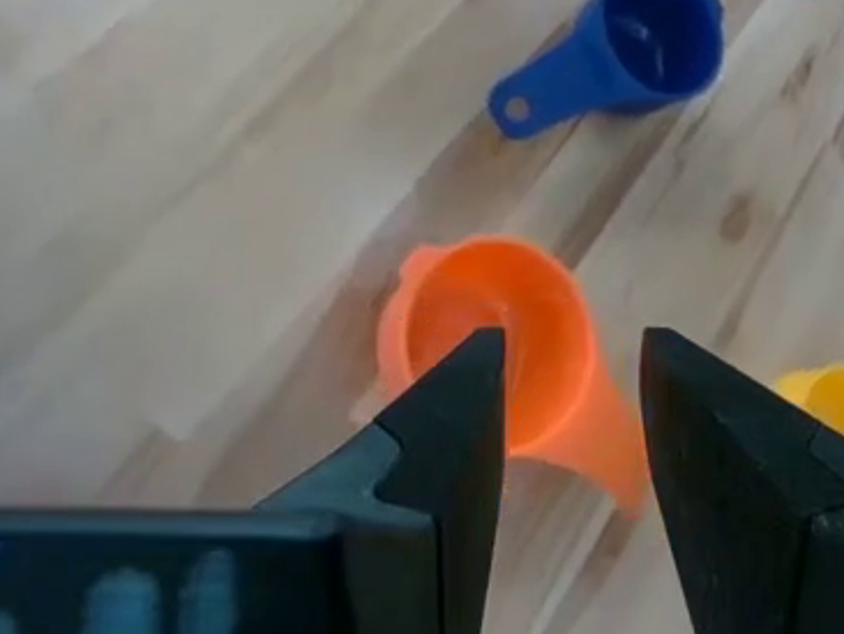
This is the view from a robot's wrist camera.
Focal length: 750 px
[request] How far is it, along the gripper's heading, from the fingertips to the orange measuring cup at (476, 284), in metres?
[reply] 0.205 metres
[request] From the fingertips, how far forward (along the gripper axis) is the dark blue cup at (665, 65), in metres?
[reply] 0.325 metres
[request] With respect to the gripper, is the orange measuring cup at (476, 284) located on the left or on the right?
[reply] left
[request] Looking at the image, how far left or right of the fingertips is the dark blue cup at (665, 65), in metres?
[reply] right by 0.072 metres
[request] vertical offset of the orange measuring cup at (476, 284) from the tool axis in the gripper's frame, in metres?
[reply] down by 0.078 metres
